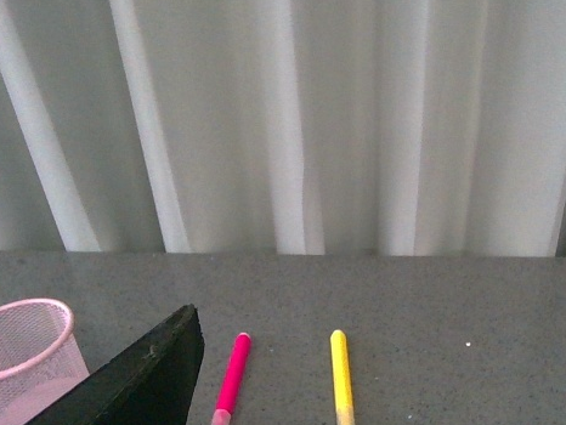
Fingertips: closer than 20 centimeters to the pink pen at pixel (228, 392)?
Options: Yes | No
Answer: No
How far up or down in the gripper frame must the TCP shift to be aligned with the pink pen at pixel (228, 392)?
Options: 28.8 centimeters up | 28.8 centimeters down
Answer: 28.8 centimeters down
